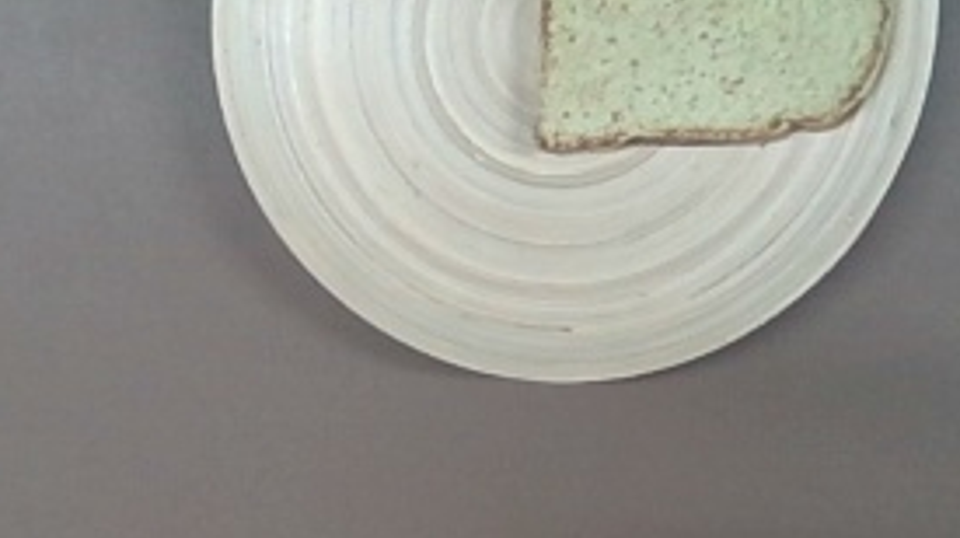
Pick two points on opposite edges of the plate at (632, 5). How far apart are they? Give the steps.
True span ≈ 30.3 cm
Opposite edges: (214, 5), (937, 5)
Apparent span = 937 − 214 = 723 px
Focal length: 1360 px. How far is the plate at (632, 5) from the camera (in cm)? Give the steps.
Depth = focal length × true span / apparent span = 1360 × 30.3 / 723 = 57.0 cm
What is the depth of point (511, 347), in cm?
61.2
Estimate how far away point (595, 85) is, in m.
0.579
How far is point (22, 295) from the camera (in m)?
0.641
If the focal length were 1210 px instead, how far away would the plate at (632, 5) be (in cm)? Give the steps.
Depth = focal length × true span / apparent span = 1210 × 30.3 / 723 = 50.7 cm
